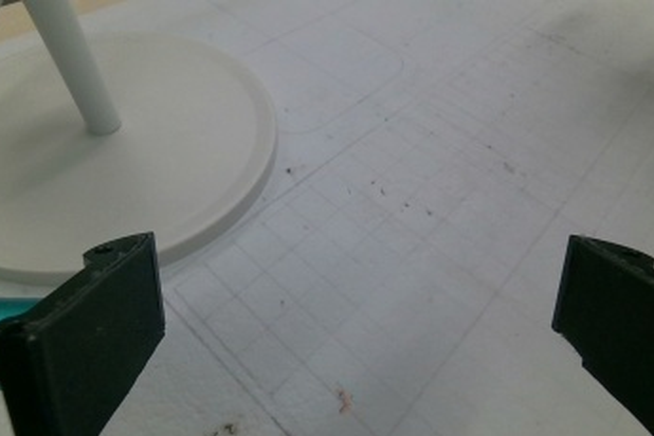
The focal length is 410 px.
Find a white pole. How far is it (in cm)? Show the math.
Position in the image: (86, 90)
Edge pixels: (60, 70), (92, 54)
Apparent span = sqrt((92 - 60)^2 + (70 - 54)^2) = 36 px
True span ≈ 1.8 cm
Depth = focal length * true span / apparent span = 410 * 1.8 / 36 = 20.5 cm
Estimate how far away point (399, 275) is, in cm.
21.8
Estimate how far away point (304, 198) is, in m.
0.243
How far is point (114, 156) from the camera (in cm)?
23.6
